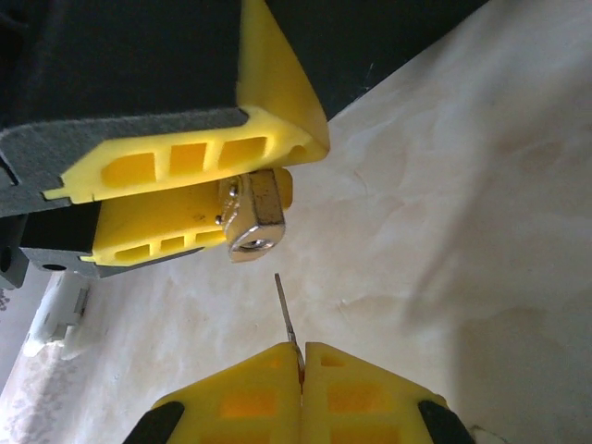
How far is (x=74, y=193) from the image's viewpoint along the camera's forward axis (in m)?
0.066

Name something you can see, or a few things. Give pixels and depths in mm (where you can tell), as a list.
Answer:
- key (286, 314)
- small brass padlock (256, 217): 83 mm

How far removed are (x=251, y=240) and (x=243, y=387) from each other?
0.032 m

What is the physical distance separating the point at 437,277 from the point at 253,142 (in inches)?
2.32

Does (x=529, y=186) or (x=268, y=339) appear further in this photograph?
(x=268, y=339)

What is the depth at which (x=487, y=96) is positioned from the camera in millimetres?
105

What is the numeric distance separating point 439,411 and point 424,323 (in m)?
0.035

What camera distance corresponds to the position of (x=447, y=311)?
91mm

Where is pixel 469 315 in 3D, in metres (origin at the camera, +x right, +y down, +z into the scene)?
(0.042, 0.022, 0.087)

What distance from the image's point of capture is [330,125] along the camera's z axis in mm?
157

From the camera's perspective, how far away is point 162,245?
0.108 meters

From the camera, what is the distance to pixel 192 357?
17.3 cm

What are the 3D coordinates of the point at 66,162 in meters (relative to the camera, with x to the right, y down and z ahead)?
(-0.037, -0.010, 0.058)

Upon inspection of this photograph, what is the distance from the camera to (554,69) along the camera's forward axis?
3.65 inches

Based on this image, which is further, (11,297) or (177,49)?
(11,297)

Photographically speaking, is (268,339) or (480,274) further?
(268,339)

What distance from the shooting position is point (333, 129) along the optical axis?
15.5cm

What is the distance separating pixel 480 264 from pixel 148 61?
84 mm
